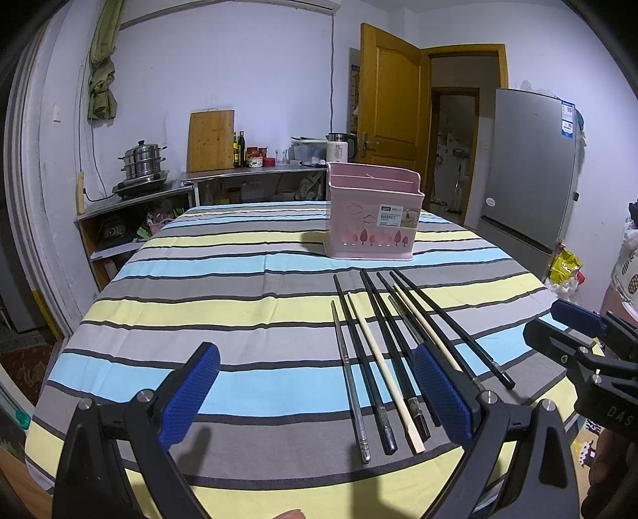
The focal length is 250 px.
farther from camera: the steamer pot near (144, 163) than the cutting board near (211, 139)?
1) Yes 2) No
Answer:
2
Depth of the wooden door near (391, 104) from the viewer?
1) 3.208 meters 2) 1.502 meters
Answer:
2
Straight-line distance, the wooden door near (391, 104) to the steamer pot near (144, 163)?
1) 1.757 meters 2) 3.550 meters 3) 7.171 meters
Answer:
1
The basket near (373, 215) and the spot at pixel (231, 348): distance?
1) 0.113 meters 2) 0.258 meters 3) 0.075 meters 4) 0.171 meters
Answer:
2
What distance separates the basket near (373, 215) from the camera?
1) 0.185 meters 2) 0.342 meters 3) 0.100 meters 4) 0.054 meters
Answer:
2
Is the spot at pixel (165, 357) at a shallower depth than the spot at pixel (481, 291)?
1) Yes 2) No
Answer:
1
